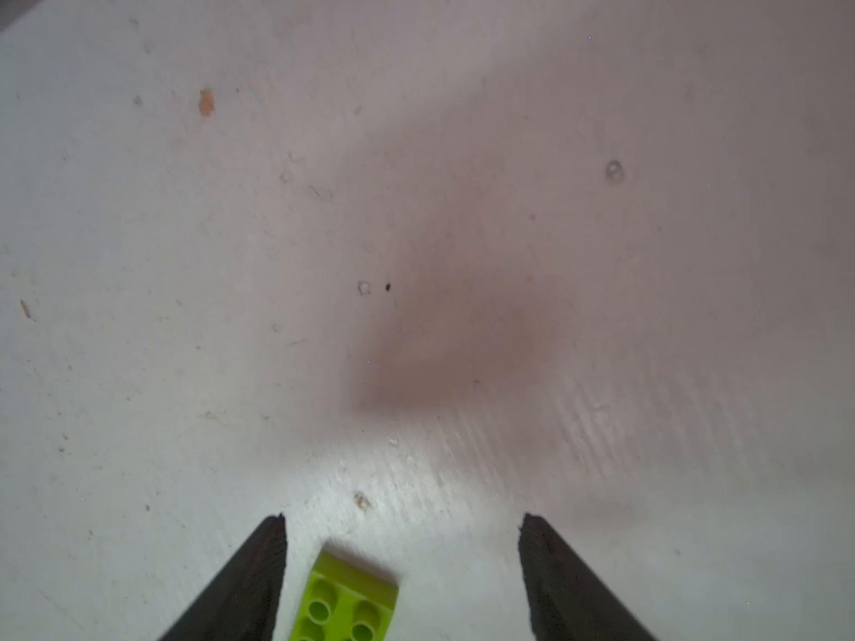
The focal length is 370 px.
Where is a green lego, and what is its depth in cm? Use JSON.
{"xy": [348, 603], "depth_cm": 12.6}
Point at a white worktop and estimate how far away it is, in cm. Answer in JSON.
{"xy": [178, 285], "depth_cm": 13.2}
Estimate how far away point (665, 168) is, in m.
0.098
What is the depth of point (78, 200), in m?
0.135
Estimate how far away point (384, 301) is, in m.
0.118
